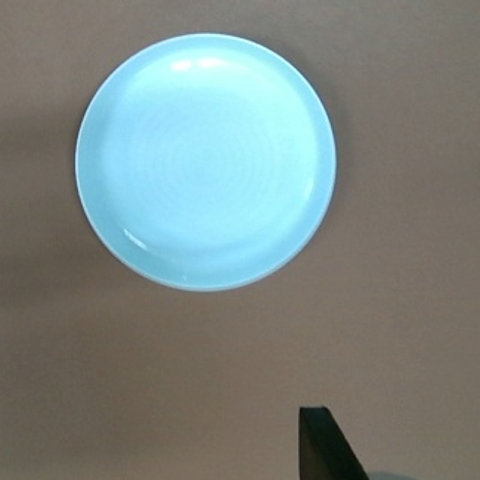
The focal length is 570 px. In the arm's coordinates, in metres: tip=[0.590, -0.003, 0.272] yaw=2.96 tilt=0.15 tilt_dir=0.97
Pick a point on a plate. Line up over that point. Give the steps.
Plate: pixel (207, 161)
Spot straight below the gripper: (173, 201)
Offset right in the picture ≈ 0.025 m
Offset up in the picture ≈ 0.030 m
Picture right, in the arm's axes = (cos(yaw), sin(yaw)) = (cos(2.96), sin(2.96)) = (-0.984, 0.181)
Picture up, in the arm's axes = (-sin(yaw), cos(yaw)) = (-0.181, -0.984)
Move = offset right · picture right + offset up · picture up = 0.025 · (-0.984, 0.181) + 0.030 · (-0.181, -0.984) = (-0.030, -0.025) m
Target = tip + move = (0.590, -0.003) + (-0.030, -0.025) = (0.560, -0.028) m
Length of the move = √((-0.030)² + (-0.025)²) = 0.039 m
Lined up before the move (within 0.02 m)? 0.039 ≥ 0.02, so no
